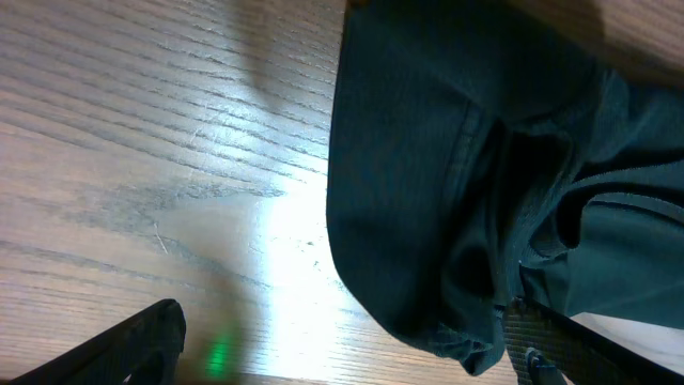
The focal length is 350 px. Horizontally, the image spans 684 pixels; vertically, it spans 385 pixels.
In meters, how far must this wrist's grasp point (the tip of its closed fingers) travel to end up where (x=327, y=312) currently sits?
0.140

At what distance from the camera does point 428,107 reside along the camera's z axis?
151 mm

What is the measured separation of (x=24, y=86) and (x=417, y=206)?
7.04 inches

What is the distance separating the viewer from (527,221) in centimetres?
16.2

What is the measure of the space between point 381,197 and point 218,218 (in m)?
0.086

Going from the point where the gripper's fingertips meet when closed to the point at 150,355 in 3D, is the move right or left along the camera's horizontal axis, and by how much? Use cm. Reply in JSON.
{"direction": "left", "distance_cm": 4.4}

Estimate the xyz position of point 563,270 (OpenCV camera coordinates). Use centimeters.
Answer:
(13.1, 4.6, 20.6)

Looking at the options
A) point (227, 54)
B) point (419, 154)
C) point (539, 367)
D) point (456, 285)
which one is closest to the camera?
point (539, 367)

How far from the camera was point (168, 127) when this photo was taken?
0.154 meters

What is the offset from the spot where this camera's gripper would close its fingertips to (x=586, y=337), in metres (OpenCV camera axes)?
(0.050, -0.004, -0.025)

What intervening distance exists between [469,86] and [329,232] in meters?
0.102

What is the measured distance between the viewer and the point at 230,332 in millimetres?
231

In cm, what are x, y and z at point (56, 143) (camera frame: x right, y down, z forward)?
(-12.9, -2.2, 15.4)

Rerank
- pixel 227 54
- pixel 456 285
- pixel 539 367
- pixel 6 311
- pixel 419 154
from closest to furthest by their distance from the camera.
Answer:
pixel 539 367 → pixel 227 54 → pixel 419 154 → pixel 456 285 → pixel 6 311

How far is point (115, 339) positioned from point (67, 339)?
0.215 metres

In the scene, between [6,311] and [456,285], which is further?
[6,311]

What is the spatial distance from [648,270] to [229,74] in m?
0.259

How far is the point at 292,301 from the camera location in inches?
8.63

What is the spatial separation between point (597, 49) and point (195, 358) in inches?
11.67

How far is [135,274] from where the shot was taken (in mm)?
198

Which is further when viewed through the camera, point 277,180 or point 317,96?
point 277,180

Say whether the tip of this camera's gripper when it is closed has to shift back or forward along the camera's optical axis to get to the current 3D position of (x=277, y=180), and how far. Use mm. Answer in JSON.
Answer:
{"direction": "forward", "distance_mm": 78}

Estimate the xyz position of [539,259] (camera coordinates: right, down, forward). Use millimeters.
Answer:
(107, 36, 189)

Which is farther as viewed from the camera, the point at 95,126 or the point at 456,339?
the point at 456,339

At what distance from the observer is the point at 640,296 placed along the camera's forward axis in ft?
0.737

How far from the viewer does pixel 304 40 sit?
0.140 m

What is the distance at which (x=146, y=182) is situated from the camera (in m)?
0.167
